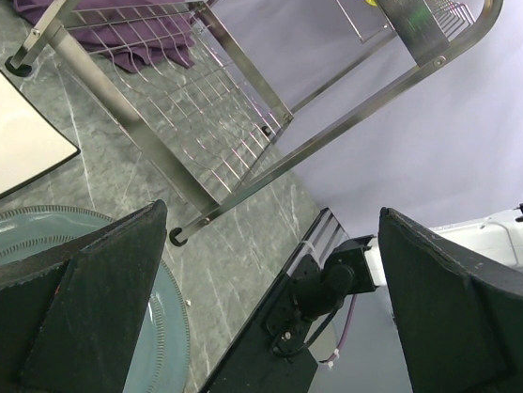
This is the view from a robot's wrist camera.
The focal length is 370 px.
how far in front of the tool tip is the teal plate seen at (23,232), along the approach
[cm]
About 6.3 cm
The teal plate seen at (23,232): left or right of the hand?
Left
